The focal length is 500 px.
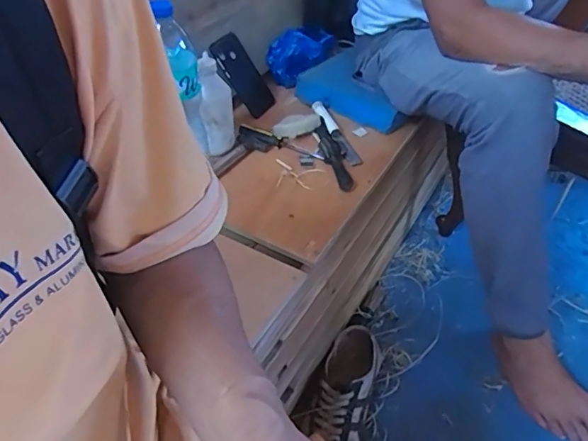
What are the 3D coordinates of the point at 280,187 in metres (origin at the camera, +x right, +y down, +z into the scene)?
(-0.021, -0.053, 0.798)

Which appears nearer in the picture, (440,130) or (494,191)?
(494,191)

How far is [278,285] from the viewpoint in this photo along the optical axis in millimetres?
671

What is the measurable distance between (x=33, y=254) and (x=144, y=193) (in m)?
0.10

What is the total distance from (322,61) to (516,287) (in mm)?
523

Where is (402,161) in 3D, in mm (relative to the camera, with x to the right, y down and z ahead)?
(194, -105, 886)

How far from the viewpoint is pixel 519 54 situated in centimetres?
64.7

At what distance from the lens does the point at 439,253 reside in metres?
1.09

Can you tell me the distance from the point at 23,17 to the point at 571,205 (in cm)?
118.7

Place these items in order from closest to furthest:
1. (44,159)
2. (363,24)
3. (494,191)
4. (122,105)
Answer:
(44,159), (122,105), (494,191), (363,24)

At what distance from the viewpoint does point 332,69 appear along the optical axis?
94.4 cm

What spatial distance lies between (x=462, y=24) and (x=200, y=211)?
49.8 centimetres

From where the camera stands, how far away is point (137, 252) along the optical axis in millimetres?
343

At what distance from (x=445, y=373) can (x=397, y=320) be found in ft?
0.45

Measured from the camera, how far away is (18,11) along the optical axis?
20.7cm

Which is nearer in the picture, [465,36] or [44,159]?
[44,159]

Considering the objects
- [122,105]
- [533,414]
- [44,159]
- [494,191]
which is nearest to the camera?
[44,159]

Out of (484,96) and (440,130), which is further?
(440,130)

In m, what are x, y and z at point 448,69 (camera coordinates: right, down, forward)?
(0.223, -0.219, 0.719)

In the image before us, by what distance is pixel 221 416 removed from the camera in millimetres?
270

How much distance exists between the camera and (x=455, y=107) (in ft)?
2.35

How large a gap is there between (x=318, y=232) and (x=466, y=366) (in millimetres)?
382

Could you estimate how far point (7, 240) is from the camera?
22.5 centimetres
